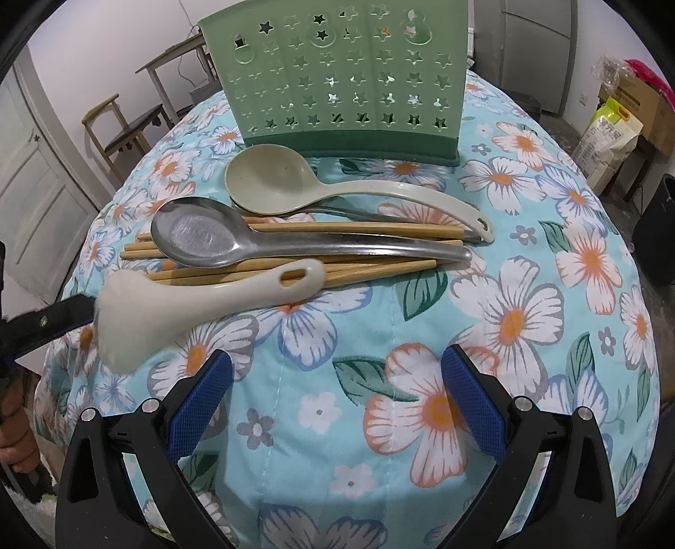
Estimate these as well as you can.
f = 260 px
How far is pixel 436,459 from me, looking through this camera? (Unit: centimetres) Looks like 8 cm.
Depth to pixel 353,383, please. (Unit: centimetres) Maybe 10 cm.
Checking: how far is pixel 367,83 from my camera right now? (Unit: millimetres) About 135 mm from the camera.
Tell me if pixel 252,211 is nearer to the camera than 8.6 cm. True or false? false
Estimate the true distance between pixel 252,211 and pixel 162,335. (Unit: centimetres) The distance is about 9 cm.
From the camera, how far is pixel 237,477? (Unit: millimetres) Pixel 237,477 sits about 83 mm away.
